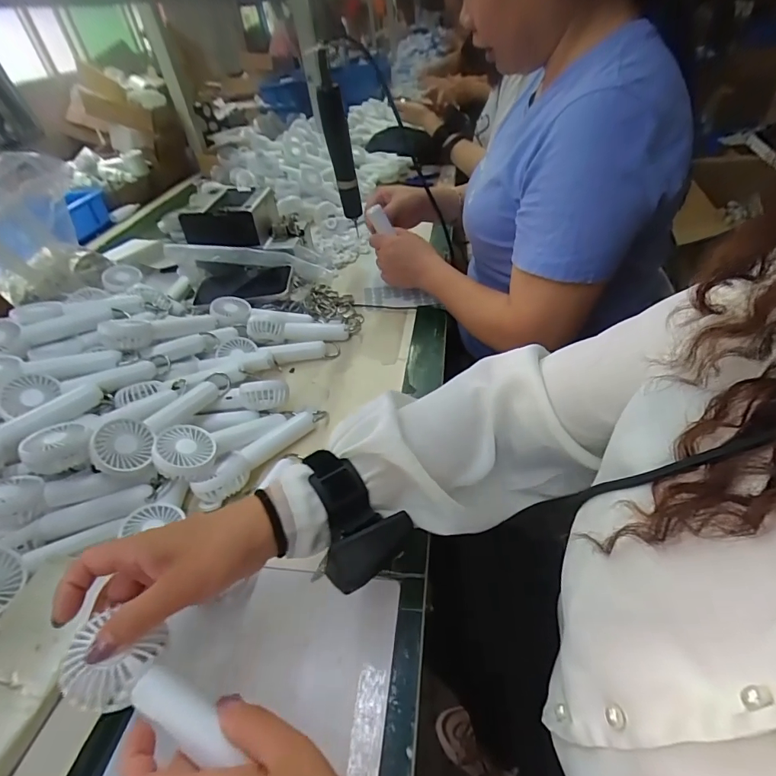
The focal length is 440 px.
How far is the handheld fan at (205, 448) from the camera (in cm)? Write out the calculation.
Opposite edges: (154, 437), (284, 422)
True span across the view ≈ 14.3 cm
Span in the image = √((284 - 154)² + (437 - 422)²) = 131 px
Depth = focal length · true span / span in the image = 440 · 14.3 / 131 = 48.0 cm
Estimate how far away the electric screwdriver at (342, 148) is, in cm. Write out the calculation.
Opposite edges: (319, 47), (355, 229)
True span across the view ≈ 29.9 cm
Span in the image = √((355 - 319)² + (229 - 47)²) = 186 px
Depth = focal length · true span / span in the image = 440 · 29.9 / 186 = 70.7 cm
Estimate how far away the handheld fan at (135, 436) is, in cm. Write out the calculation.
Opposite edges: (89, 450), (230, 386)
True span across the view ≈ 17.1 cm
Span in the image = √((230 - 89)² + (450 - 386)²) = 155 px
Depth = focal length · true span / span in the image = 440 · 17.1 / 155 = 48.5 cm
